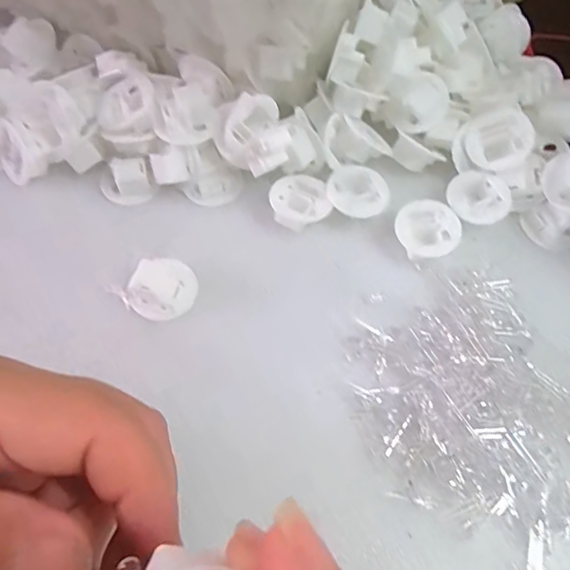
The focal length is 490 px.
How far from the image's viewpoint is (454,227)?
25.2cm

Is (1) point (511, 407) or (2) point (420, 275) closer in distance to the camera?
(1) point (511, 407)

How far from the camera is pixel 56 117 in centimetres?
24.8

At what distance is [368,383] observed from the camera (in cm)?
22.7

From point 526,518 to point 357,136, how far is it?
19.7cm

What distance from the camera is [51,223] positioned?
0.265 meters

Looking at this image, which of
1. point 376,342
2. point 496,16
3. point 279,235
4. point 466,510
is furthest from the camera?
point 496,16

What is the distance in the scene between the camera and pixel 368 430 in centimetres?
21.8

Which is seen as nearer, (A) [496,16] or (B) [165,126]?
(B) [165,126]

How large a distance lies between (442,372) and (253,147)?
138 millimetres

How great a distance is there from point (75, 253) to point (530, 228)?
246 millimetres

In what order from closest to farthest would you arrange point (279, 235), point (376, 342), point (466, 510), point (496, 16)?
point (466, 510)
point (376, 342)
point (279, 235)
point (496, 16)

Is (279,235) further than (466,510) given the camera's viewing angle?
Yes

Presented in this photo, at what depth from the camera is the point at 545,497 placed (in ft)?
0.691

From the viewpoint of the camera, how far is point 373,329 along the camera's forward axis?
0.785 feet

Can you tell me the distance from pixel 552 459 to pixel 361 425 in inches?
3.36

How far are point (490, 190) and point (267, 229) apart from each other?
12.1 centimetres

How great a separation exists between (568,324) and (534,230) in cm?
5.3

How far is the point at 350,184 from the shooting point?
262mm

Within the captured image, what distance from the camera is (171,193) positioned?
268mm

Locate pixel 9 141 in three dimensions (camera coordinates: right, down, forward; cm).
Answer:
(-14.4, -7.5, 25.7)

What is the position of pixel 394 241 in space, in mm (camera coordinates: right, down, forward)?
(57, -22, 255)

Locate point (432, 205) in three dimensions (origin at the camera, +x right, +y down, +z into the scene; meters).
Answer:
(0.077, -0.042, 0.257)
